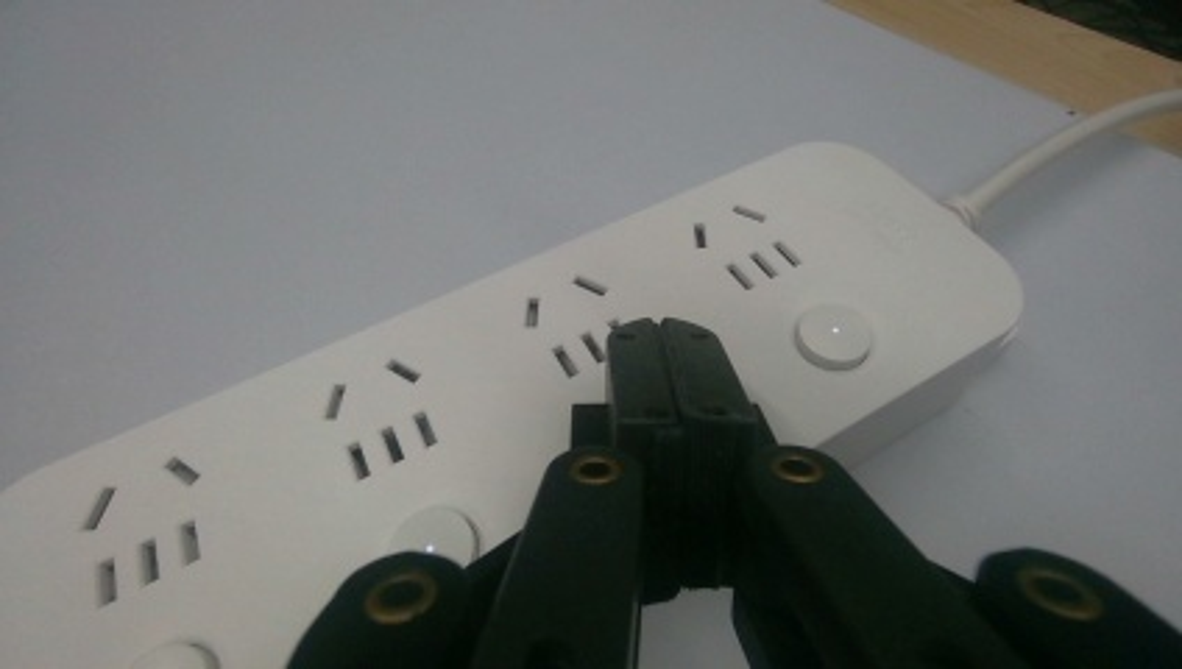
### How wide does the round button at x=834, y=338 measure in metres? Just the number.
0.015

